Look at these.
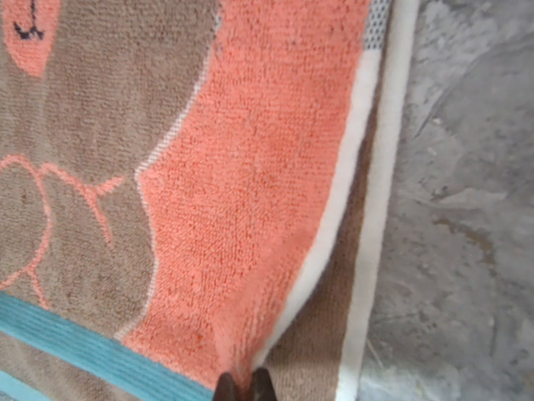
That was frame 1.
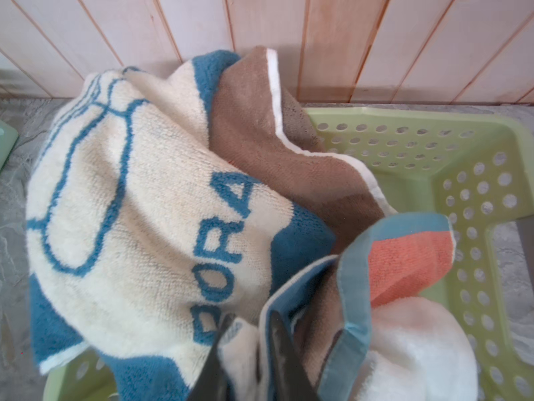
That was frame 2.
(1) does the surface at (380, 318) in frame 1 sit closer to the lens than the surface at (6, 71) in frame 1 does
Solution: Yes.
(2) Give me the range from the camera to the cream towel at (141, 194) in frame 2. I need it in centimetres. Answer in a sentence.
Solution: It's 11.2 cm away.
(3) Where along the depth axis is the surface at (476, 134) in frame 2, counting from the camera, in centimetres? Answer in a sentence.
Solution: It's roughly 17.4 cm from the lens.
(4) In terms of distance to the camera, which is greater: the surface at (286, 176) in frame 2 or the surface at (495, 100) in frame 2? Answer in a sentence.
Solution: I think the surface at (495, 100) in frame 2.
